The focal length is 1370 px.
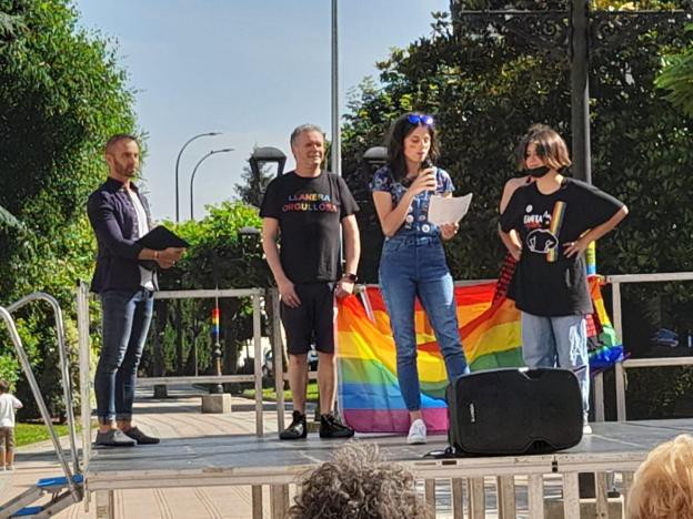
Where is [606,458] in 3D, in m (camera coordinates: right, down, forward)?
(1.16, 0.89, 6.11)

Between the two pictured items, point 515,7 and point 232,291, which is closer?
point 232,291

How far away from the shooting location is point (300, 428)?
26.3ft

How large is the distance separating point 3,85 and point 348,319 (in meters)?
24.4

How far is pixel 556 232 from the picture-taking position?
766 centimetres

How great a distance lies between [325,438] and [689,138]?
17.5m

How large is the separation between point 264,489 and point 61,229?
18099 mm

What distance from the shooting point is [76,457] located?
6.72 meters

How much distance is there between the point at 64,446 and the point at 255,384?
16.9 meters

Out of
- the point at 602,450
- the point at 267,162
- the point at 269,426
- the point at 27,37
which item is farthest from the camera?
the point at 27,37

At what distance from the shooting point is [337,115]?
96.0 ft

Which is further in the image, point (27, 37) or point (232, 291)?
point (27, 37)

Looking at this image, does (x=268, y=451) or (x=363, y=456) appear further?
(x=268, y=451)

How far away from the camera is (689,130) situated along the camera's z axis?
945 inches

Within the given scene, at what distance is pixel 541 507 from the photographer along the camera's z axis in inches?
239

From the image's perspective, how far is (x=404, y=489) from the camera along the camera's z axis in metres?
3.08

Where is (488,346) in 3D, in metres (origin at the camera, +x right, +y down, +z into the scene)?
(0.92, 0.57, 8.89)

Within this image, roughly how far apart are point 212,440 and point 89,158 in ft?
84.8

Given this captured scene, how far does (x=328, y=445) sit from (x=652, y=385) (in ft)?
61.8

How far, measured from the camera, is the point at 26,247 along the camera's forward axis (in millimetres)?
32156

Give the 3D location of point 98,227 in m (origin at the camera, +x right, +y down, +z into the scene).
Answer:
(-1.42, -0.18, 7.80)

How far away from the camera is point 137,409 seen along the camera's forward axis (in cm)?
4191

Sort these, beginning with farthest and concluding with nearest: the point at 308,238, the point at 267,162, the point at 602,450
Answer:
1. the point at 267,162
2. the point at 308,238
3. the point at 602,450
